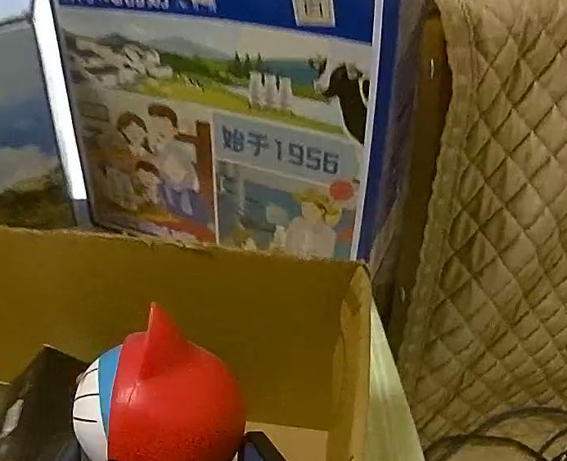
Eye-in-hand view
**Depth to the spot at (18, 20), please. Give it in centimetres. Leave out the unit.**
30.9

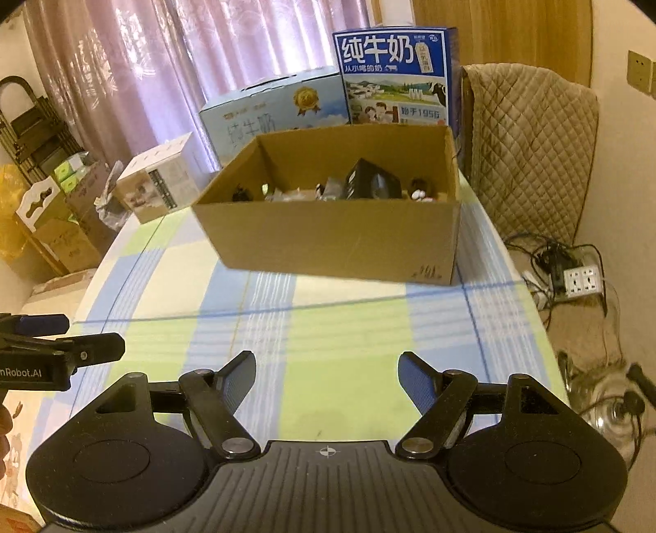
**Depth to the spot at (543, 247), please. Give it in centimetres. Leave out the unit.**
77.3

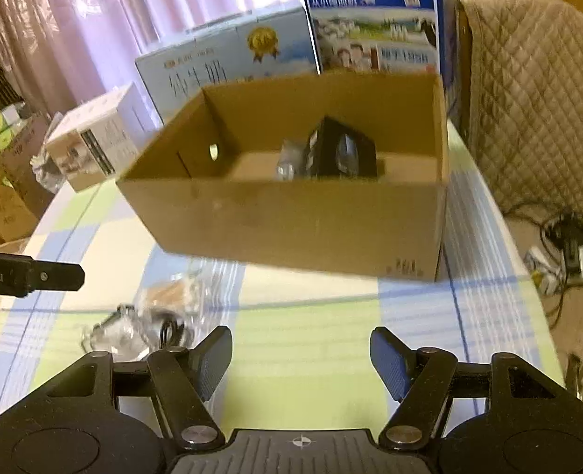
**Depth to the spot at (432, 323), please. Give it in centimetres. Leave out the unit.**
30.2

